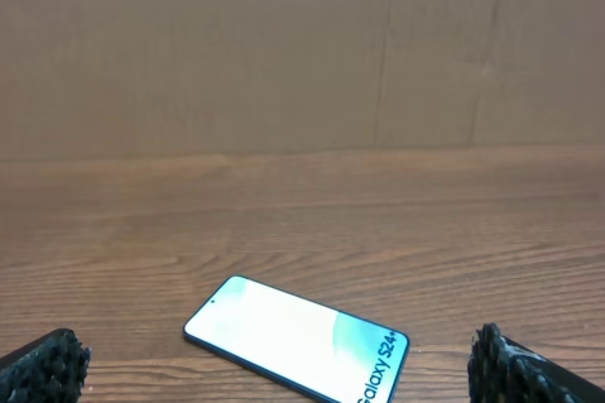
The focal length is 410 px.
How long is a straight line from the fingertips to the phone?
201 millimeters in a straight line.
